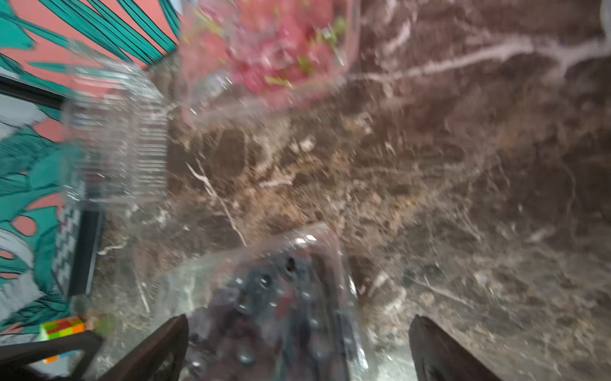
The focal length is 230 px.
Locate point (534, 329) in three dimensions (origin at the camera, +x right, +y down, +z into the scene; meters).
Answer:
(0.134, 0.076, 0.135)

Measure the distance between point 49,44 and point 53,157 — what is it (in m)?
0.290

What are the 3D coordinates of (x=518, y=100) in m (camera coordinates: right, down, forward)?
(0.133, -0.052, 0.149)

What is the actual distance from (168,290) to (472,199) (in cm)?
37.5

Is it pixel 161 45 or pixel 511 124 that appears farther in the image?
pixel 161 45

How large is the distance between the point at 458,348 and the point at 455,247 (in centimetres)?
9.7

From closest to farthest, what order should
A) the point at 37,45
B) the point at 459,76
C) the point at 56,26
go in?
the point at 459,76
the point at 56,26
the point at 37,45

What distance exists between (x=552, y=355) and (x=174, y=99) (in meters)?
0.460

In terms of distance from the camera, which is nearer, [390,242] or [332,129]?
[390,242]

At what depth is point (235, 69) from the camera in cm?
19.0

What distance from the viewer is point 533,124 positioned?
0.474 ft

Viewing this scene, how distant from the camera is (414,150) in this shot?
0.175m

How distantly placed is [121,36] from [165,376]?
0.491 meters

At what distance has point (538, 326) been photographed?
13.4cm

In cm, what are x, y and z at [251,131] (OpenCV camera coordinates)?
(-6.2, -6.3, 25.8)

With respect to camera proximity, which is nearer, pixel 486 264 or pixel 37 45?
pixel 486 264

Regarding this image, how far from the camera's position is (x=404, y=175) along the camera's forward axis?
17.7 cm

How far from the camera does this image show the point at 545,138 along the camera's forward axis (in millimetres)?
141

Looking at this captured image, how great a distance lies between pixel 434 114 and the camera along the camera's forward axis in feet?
0.560

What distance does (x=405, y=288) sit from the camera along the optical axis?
0.169 m

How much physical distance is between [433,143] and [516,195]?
0.185 feet

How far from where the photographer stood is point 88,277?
1.464 feet

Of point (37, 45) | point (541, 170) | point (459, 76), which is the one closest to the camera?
point (541, 170)
